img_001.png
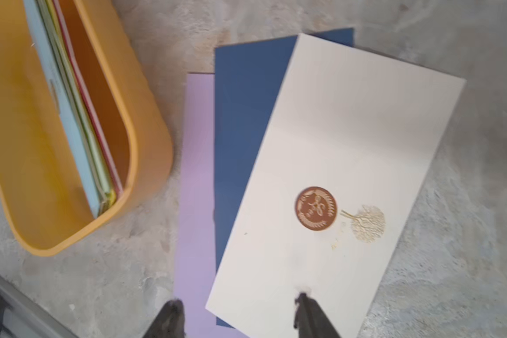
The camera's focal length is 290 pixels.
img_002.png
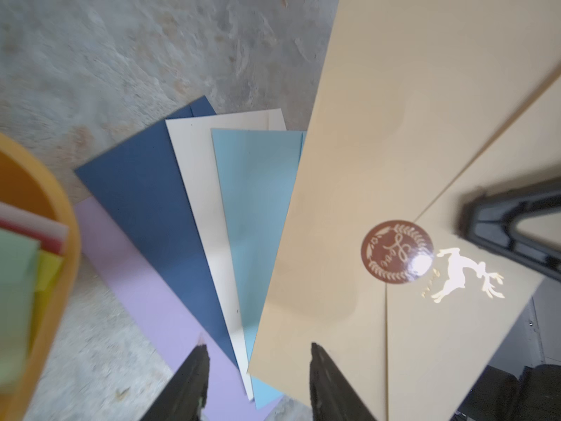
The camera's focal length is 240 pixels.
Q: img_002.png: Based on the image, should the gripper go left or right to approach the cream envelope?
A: left
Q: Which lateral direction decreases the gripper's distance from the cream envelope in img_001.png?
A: right
